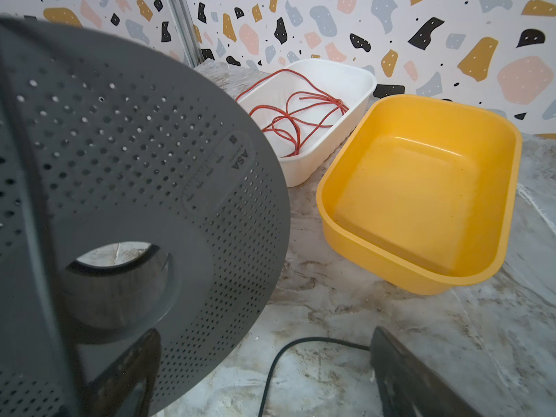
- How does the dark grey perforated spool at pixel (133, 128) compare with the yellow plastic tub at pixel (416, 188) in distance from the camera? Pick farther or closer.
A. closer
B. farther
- A
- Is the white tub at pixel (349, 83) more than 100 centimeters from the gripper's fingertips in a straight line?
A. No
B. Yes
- A
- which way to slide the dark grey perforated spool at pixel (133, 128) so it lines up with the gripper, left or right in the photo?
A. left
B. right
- B
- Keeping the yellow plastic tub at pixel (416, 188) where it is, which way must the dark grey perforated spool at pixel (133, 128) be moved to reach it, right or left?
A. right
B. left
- A
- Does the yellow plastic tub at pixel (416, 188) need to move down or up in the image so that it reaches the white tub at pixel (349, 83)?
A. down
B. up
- B
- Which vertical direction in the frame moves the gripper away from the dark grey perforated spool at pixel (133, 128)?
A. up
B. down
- B
